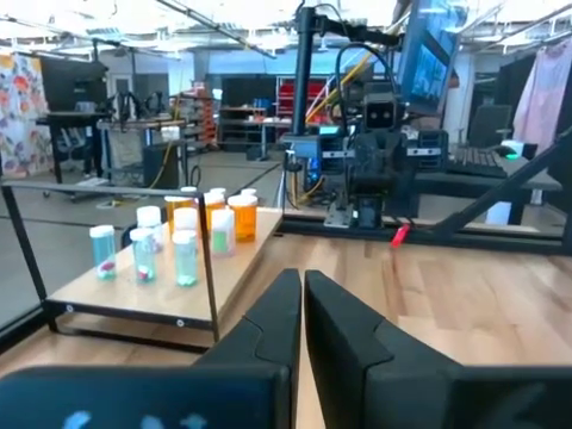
- Is it the spot at (26, 154) or the spot at (400, 105) that's farther from the camera? Answer in JSON.
- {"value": "spot at (26, 154)"}
- What's the camera depth reading for the spot at (451, 248)? Answer in m. Answer in JSON.
- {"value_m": 0.53}
- Depth estimate for the spot at (50, 28), please. Answer in m. Answer in JSON.
- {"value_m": 3.73}
